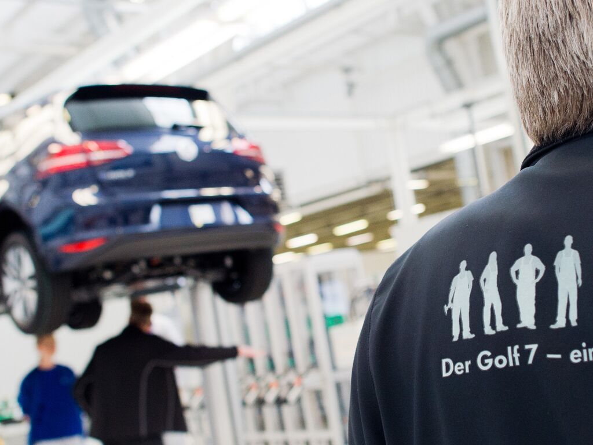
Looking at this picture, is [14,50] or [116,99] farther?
[14,50]

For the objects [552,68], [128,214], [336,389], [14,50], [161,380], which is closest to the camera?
[552,68]

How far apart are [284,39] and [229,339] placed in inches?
106

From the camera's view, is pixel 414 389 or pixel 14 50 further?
pixel 14 50

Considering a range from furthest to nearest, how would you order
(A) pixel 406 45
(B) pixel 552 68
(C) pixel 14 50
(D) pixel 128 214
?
1. (A) pixel 406 45
2. (C) pixel 14 50
3. (D) pixel 128 214
4. (B) pixel 552 68

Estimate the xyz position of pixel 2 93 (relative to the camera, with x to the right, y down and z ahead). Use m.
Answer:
(-5.79, -2.53, 18.04)

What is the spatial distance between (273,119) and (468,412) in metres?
8.27

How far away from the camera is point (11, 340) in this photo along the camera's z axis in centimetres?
1310

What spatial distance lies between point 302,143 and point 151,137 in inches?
608

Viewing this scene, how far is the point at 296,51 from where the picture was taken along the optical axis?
6.38m

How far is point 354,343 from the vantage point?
647 cm

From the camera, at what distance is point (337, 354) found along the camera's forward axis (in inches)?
269

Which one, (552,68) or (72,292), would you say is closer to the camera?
(552,68)

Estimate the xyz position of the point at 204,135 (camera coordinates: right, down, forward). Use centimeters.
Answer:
(-49, -46, 484)

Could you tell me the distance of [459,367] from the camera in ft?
3.50

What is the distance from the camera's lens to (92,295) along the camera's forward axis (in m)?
5.34

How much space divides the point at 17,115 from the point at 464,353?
4.51 meters

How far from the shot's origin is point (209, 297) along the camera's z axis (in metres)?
6.96

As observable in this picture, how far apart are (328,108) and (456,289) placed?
18.8 m

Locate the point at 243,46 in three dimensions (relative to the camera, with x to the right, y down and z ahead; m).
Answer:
(-0.39, -1.30, 6.75)

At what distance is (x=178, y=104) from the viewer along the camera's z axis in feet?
16.2

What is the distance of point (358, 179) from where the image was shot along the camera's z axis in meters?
16.2

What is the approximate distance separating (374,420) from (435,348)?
0.18 metres
